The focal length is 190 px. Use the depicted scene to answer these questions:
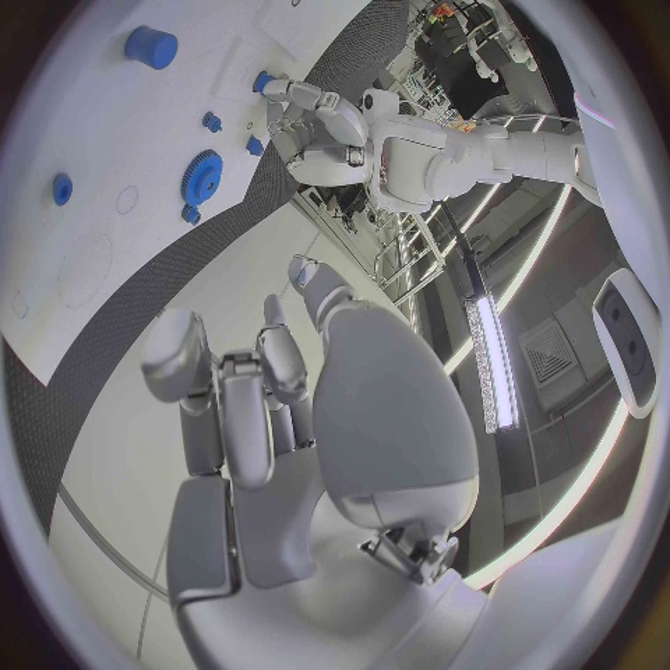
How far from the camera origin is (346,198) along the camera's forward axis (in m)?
1.919

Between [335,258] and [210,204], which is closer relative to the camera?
[210,204]

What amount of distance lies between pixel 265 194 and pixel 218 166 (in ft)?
1.011

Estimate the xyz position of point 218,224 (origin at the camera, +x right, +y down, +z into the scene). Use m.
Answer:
(-0.230, -0.187, 0.330)

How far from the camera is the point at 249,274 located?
1069mm

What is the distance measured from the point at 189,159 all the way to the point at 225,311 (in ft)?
3.042

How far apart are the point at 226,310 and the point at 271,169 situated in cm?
77.7

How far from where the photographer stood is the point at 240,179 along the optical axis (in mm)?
279

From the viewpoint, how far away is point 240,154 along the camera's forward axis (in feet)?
0.732

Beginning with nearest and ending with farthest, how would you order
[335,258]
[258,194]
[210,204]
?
[210,204], [258,194], [335,258]

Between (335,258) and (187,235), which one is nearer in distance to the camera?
(187,235)

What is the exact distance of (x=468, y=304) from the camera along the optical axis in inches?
22.32

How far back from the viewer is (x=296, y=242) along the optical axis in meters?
1.309

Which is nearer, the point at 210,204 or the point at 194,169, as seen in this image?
the point at 194,169

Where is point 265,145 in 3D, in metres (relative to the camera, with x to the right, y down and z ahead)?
(-0.113, -0.277, 0.267)

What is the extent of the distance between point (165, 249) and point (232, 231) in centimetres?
23.6

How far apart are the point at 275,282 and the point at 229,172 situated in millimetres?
982

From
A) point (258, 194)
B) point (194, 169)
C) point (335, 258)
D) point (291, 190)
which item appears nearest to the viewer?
point (194, 169)

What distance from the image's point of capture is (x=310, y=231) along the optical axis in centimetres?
139.5

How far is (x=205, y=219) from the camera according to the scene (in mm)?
266

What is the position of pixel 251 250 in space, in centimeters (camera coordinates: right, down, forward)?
(-47.6, -42.6, 108.0)

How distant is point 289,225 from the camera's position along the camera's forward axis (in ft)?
4.169

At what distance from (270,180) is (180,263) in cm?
27.3
